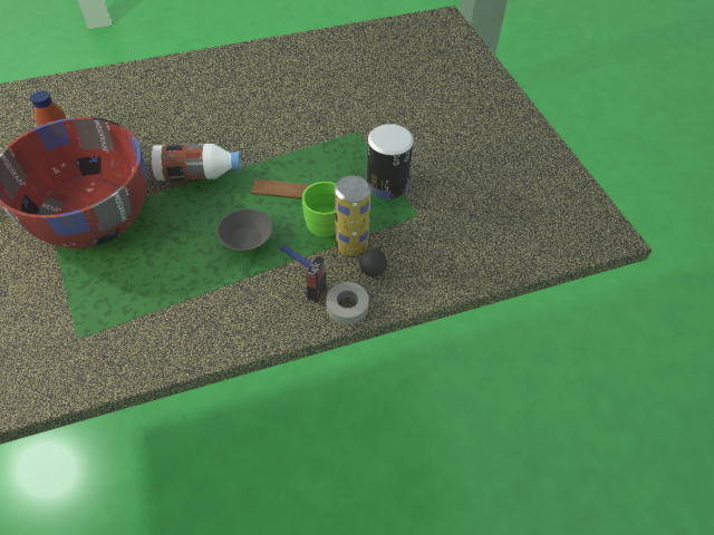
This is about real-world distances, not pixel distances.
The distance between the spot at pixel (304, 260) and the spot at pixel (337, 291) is 4 inches.
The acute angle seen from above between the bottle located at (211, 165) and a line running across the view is 4°.
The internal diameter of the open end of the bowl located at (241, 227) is 3 inches.
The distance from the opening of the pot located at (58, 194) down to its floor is 4 inches.
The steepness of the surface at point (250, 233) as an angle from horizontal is 1°.
